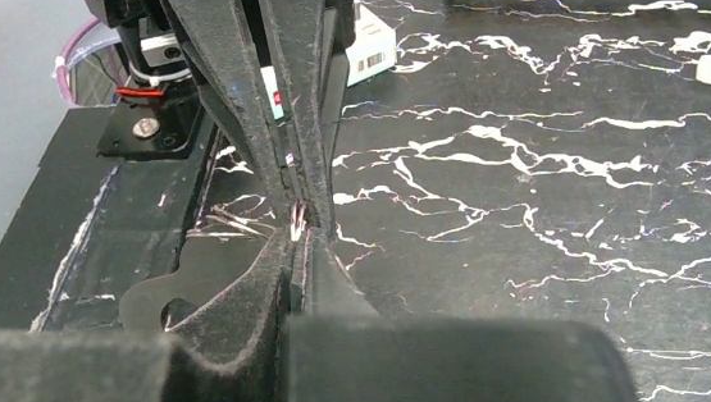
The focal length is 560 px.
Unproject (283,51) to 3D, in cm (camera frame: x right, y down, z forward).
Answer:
(-1.9, -3.9, 14.3)

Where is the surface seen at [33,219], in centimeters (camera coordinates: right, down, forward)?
(-21.3, 1.2, 35.6)

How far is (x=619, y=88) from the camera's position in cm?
40.1

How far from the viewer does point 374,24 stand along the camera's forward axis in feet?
1.365

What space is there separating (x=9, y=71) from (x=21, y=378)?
54.1 cm

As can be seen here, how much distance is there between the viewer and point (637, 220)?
32.8 cm

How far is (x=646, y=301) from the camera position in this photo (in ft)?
0.970

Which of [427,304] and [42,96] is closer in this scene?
[427,304]

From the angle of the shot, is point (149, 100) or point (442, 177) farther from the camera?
point (149, 100)

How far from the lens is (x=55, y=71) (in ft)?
1.510

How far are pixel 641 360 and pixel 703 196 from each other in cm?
12.1

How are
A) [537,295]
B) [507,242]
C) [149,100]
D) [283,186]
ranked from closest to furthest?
[283,186] → [537,295] → [507,242] → [149,100]

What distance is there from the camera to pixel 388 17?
18.87 inches

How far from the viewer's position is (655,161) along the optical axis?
1.164 ft

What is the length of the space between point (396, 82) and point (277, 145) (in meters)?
0.287

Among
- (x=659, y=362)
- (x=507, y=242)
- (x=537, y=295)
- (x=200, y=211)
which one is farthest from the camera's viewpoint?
(x=200, y=211)

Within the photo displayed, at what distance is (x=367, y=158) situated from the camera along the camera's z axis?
1.224 feet

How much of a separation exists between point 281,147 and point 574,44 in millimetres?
361

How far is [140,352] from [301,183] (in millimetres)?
122

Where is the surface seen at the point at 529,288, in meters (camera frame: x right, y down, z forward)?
(0.093, 0.047, 0.305)

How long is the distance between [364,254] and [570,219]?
4.81 inches

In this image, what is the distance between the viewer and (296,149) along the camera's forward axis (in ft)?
0.493
